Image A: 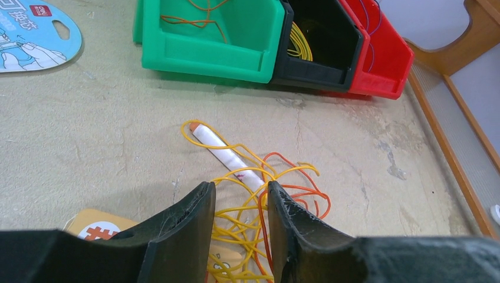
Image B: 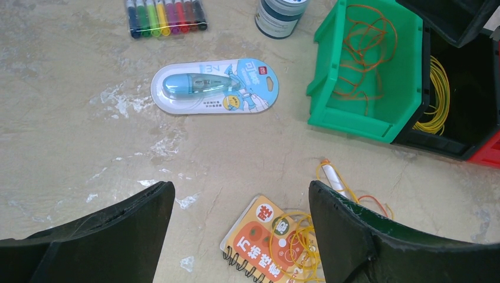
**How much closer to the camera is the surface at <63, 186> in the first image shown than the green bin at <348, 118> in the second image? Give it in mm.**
168

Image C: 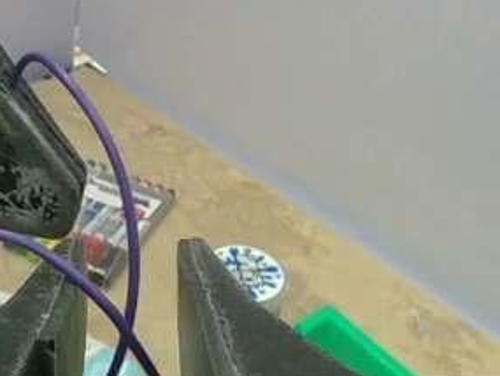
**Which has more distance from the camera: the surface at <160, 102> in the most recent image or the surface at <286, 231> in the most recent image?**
surface at <160, 102> in the most recent image

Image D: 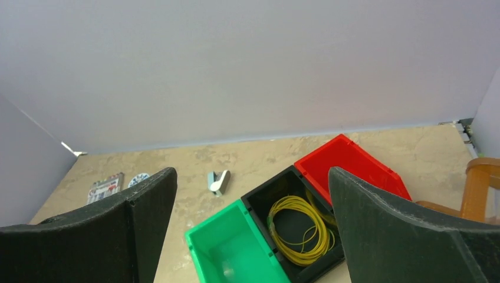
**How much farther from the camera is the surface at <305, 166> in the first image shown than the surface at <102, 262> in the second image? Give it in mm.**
174

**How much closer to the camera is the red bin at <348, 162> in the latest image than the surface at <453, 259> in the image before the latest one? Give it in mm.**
117

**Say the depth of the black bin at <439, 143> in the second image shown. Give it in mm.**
342

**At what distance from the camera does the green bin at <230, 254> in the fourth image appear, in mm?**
494

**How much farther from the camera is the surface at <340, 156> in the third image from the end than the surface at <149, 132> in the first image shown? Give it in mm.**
159

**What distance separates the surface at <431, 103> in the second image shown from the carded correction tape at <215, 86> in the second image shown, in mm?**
339

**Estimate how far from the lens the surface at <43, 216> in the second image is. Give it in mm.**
274

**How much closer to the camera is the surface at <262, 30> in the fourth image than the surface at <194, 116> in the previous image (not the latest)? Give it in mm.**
344

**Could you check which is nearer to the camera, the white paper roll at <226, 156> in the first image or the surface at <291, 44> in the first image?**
white paper roll at <226, 156> in the first image

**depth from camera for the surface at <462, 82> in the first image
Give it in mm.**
570

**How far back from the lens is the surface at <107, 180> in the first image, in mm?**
164

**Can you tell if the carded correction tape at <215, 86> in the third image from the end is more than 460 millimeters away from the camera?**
no

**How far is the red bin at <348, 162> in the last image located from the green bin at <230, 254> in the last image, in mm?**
303

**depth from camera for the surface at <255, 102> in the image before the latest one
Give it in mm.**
746

